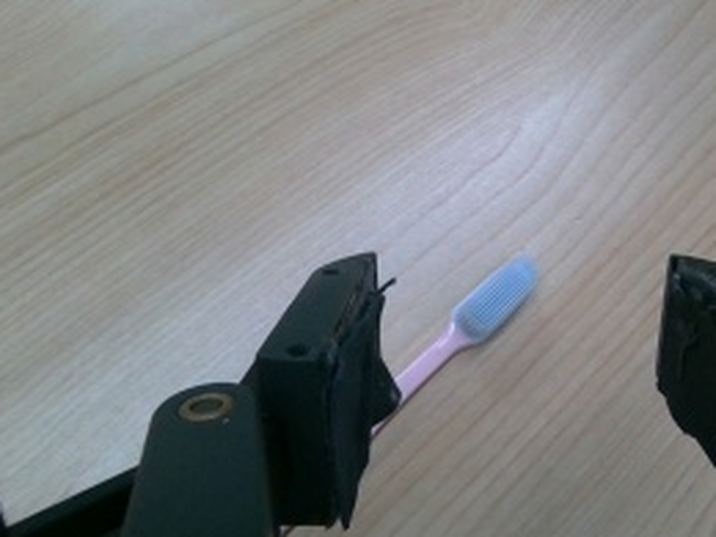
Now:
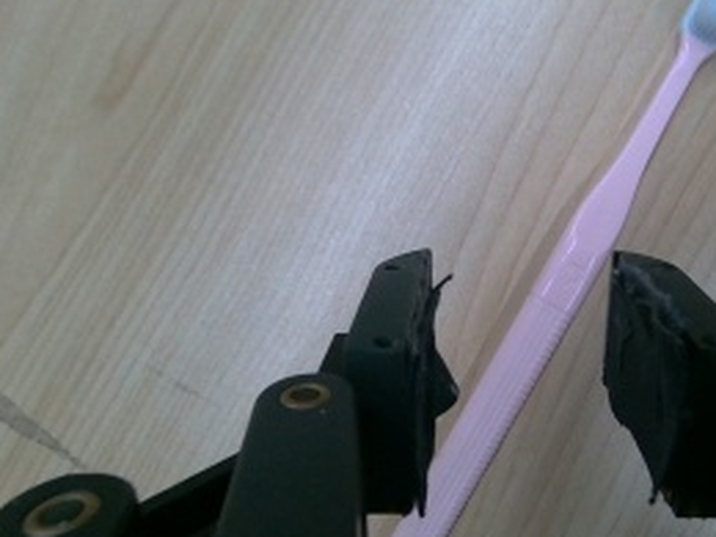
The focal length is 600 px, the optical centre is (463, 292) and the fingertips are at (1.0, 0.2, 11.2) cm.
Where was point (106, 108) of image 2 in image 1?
out of view
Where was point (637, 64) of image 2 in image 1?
[409, 331]
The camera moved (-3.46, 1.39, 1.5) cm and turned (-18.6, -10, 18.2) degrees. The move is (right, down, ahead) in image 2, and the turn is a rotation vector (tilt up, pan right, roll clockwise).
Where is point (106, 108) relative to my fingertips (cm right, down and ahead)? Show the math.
Same point in image 1: out of view, so can't triangulate
Depth ≈ 15.8 cm
Right of the camera = (x − centre x) × depth ÷ focal length = (106 − 463) × 15.8 ÷ 600 = -9.4 cm
Down from the camera = (y − centre y) × depth ÷ focal length = (108 − 292) × 15.8 ÷ 600 = -4.8 cm
Offset = (right, down, depth) − fingertips = (-9.4, -4.8, 15.8) − (1.0, 0.2, 11.2) = (-10.4, -5.0, 4.6) cm
Between the fingers? no
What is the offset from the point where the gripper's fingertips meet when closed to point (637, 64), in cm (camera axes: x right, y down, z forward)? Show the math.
Same point in image 1: (409, 331)
Lens distortion: small
Corrected for the turn = (409, 331) rotated by (18.6, 10, -18.2) degrees = (497, 134)
Shift in x = 497 − 637 = -140 px
Pixels from centre = 497 − 463 = 34 px
Depth = (focal length × move right − pixels from centre × move ahead) ÷ shift = (600 × (-3.46) − 34 × 1.5) ÷ (-140) = (-2076 − 51) ÷ (-140) = -2127 ÷ (-140) = 15.2 cm
Right of the camera = (x − centre x) × depth ÷ focal length = (637 − 463) × 15.2 ÷ 600 = 4.4 cm
Down from the camera = (y − centre y) × depth ÷ focal length = (64 − 292) × 15.2 ÷ 600 = -5.8 cm
Offset = (right, down, depth) − fingertips = (4.4, -5.8, 15.2) − (1.0, 0.2, 11.2) = (3.4, -6.0, 4.0) cm
Between the fingers? no
